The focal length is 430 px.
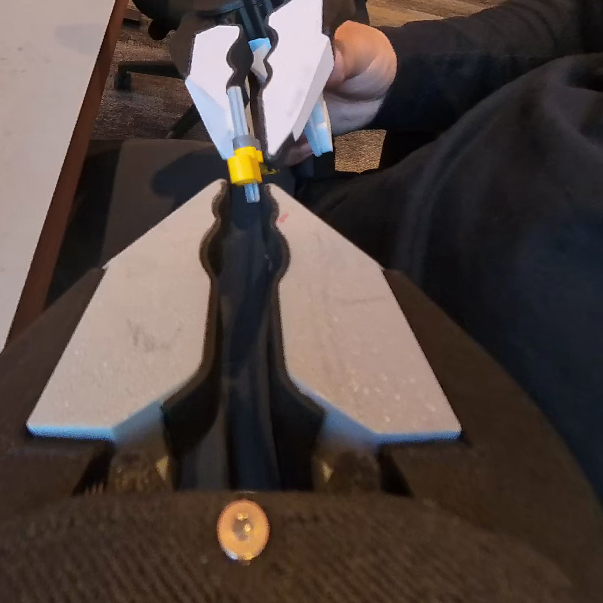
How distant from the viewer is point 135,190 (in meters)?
0.30

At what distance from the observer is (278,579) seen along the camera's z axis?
0.05 meters

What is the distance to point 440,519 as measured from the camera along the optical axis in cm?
5.9

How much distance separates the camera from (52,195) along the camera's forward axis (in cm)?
15.9

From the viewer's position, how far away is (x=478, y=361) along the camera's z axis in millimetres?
82

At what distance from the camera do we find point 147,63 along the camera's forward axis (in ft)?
3.48

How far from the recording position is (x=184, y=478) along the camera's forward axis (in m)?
0.19

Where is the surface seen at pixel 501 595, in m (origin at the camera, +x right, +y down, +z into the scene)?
(0.020, 0.029, 0.054)

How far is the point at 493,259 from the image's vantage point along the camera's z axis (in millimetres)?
154

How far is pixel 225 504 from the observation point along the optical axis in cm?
5.6
